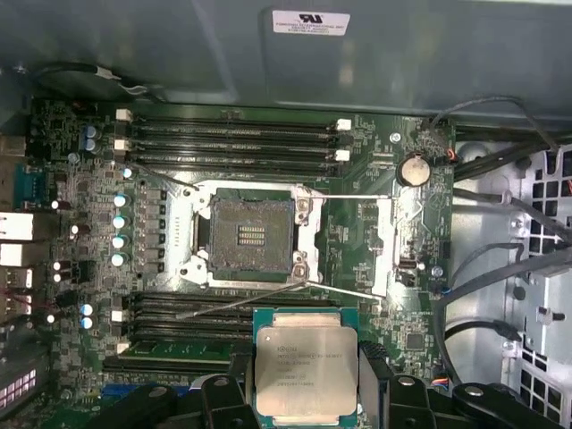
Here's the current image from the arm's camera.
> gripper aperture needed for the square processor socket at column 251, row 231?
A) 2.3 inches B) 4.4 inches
A
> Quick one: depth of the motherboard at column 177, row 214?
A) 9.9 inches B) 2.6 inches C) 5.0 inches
A
